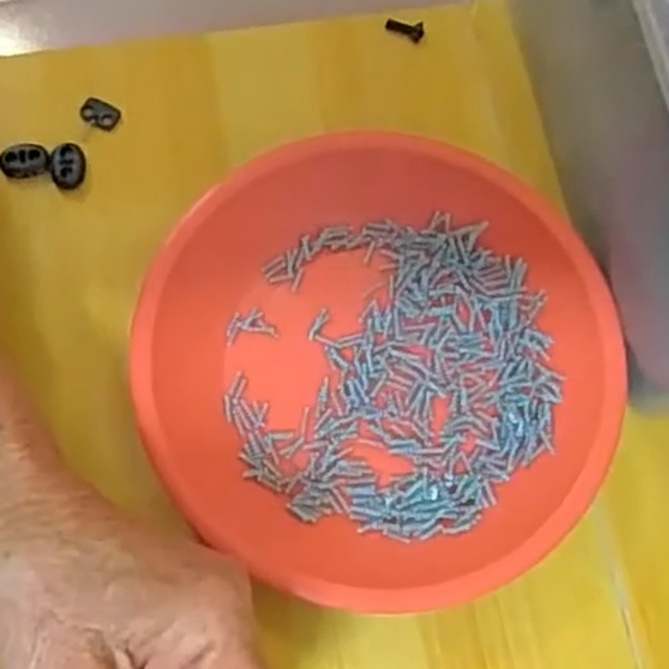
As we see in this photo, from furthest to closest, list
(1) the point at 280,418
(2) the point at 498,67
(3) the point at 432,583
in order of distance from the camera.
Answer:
(2) the point at 498,67
(1) the point at 280,418
(3) the point at 432,583

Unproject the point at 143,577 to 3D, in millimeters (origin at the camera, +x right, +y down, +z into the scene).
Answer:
(-56, 72, 250)

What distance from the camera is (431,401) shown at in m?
0.36

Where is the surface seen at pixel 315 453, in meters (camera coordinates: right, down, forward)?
(-0.008, 0.049, 0.352)

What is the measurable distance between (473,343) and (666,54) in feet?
0.49

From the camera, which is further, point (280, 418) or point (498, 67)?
point (498, 67)

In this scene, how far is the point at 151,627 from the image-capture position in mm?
245

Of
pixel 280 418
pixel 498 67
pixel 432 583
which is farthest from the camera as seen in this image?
pixel 498 67

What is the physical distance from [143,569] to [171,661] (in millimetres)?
28

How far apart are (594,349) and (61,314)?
23.0cm

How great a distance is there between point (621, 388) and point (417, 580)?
118 mm

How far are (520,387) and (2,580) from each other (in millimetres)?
217

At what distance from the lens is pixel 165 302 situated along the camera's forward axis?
33.5 cm

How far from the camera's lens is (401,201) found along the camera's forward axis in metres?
0.38

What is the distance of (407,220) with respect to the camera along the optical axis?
380mm

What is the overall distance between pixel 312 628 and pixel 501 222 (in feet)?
0.62

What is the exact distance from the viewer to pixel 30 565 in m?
0.24

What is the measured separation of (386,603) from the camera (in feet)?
1.04

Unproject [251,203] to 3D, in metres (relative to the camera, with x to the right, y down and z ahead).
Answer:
(-0.035, -0.056, 0.360)

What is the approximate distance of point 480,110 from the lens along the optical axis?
0.44 m

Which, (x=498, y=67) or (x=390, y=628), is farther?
(x=498, y=67)

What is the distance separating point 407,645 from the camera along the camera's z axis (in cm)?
33.6
